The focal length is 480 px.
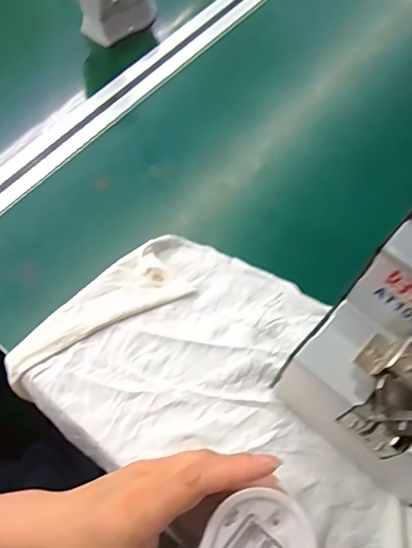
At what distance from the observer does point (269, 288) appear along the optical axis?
40.9cm

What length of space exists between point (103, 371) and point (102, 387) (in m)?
0.013

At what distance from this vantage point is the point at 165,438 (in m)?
0.345

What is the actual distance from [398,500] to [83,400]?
0.788ft

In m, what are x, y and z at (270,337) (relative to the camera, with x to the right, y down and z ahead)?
(0.052, 0.052, 0.390)

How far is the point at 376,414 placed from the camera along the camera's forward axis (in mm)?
289

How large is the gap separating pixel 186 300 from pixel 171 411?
0.093m

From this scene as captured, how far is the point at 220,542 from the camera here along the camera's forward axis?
0.274 m

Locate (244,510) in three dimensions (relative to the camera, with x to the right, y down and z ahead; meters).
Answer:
(0.024, 0.144, 0.280)

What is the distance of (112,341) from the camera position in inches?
14.93

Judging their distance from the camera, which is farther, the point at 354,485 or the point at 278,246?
the point at 278,246

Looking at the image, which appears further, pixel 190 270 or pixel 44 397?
pixel 190 270

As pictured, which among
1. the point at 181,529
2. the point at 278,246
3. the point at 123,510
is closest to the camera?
the point at 123,510

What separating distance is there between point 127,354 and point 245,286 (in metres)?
0.115

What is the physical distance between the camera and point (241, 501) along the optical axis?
28.2cm

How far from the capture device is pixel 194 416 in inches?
13.93

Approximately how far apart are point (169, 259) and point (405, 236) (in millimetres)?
210

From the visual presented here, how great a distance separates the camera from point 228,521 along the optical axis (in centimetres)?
27.8

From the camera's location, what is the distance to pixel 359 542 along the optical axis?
31.8 centimetres

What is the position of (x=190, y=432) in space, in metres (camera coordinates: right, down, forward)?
(-0.012, 0.119, 0.347)

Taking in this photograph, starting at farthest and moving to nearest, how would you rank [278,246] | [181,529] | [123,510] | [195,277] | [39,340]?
[278,246]
[195,277]
[39,340]
[181,529]
[123,510]

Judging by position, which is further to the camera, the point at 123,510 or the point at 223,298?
the point at 223,298

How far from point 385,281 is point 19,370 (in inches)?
10.67
